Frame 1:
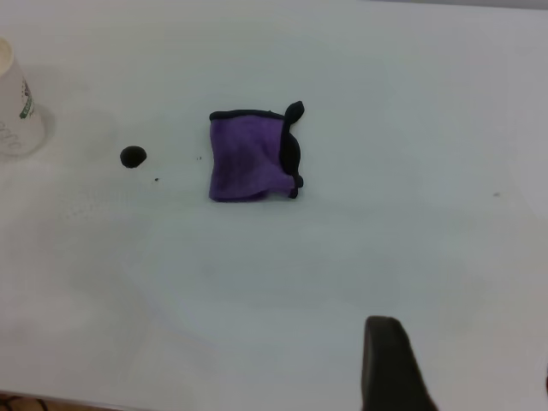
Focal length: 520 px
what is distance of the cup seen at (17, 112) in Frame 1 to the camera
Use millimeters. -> 561 mm
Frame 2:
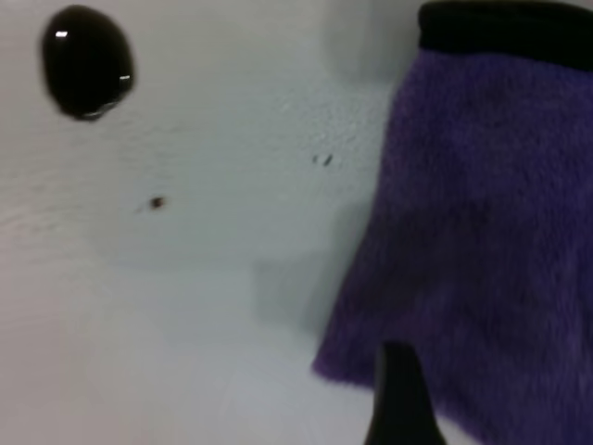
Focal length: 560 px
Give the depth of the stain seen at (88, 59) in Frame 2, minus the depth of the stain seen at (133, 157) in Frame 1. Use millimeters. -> -427 mm
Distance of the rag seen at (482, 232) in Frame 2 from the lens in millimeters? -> 170 mm
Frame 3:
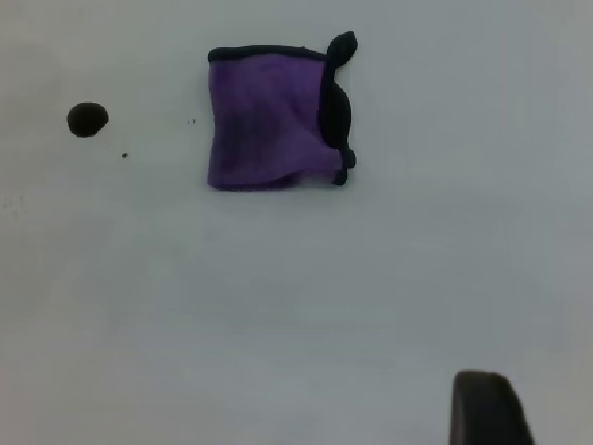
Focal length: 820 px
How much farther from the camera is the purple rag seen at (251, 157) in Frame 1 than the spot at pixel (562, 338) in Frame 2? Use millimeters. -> 405 mm
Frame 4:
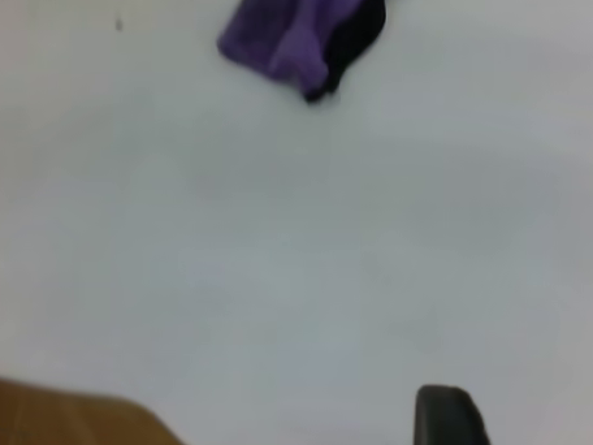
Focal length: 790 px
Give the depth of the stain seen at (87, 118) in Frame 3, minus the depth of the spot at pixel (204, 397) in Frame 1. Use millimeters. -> 144 mm
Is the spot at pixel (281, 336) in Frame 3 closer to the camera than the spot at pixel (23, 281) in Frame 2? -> No
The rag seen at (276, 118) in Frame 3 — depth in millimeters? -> 572 mm
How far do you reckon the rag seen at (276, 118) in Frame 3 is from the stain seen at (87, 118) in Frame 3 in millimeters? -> 142 mm
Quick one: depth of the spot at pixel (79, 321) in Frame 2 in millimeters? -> 193 mm
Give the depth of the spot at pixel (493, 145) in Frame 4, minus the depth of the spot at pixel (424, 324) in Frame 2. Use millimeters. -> 319 mm
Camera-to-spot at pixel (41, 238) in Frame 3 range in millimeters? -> 554 mm
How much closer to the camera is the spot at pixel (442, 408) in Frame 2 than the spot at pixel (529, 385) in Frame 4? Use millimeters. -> 266 mm
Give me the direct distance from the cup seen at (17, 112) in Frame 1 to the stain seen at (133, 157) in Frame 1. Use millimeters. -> 127 mm
